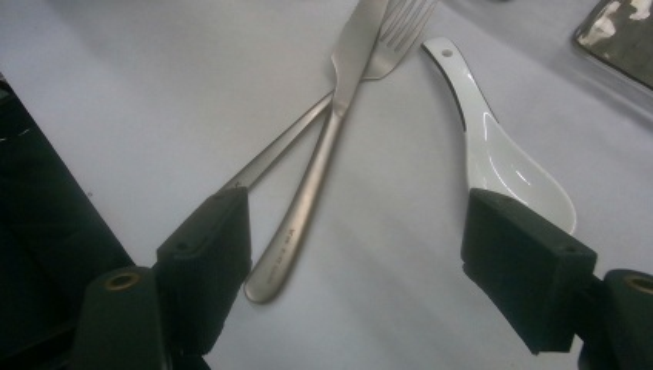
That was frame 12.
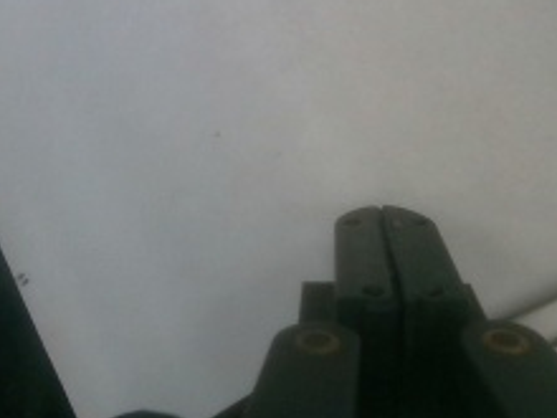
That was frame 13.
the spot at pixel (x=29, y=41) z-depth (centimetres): 13.1
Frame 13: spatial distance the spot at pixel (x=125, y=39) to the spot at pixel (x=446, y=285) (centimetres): 9.1
